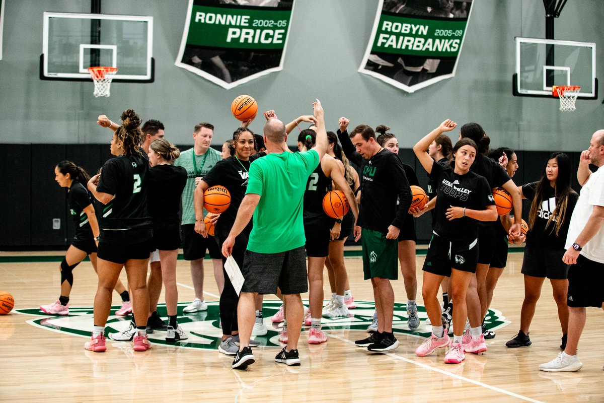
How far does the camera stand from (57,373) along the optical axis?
16.7ft

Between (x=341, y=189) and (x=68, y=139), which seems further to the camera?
(x=68, y=139)

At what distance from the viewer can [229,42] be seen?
47.3 ft

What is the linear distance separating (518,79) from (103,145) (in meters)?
9.66

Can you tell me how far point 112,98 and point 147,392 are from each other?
35.6 ft

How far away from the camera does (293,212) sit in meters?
5.32

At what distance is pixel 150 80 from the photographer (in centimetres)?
1330

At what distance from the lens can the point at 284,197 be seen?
5.23 m

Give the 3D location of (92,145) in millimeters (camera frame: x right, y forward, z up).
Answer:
(-4535, 14133, 1206)

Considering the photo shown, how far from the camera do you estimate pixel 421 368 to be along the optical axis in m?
5.30

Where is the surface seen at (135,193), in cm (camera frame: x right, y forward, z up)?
(-147, 575, 7)

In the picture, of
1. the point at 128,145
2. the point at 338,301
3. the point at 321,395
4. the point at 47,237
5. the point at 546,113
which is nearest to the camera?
the point at 321,395

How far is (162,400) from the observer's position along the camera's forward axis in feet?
14.6

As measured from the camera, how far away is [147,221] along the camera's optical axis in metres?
5.79

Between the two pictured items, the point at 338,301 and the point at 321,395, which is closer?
the point at 321,395

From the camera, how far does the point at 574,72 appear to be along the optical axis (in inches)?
612

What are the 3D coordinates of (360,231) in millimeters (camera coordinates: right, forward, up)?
(586, 6512, -299)

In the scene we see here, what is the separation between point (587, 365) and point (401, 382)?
5.66ft

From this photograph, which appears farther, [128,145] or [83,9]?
[83,9]

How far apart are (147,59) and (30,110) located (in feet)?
9.72

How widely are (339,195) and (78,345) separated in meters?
2.80

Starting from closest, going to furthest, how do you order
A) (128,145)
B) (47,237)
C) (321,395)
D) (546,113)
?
(321,395) → (128,145) → (47,237) → (546,113)

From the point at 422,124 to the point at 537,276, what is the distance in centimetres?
1054
